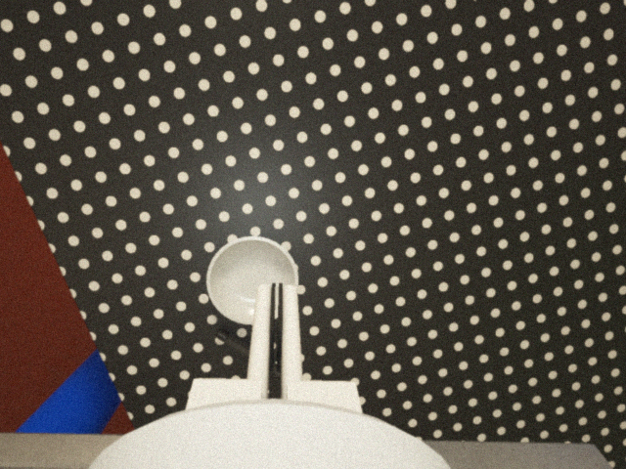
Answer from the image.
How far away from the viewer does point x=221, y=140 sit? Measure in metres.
0.289m
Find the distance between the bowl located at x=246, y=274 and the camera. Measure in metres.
0.308m
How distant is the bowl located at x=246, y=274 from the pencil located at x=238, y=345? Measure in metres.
0.070m
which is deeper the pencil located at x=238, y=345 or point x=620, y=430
point x=620, y=430
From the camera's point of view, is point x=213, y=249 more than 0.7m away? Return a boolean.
false
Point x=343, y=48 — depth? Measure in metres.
0.294m
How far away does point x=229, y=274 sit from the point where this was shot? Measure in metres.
0.305m
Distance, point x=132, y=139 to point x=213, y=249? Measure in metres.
0.121m
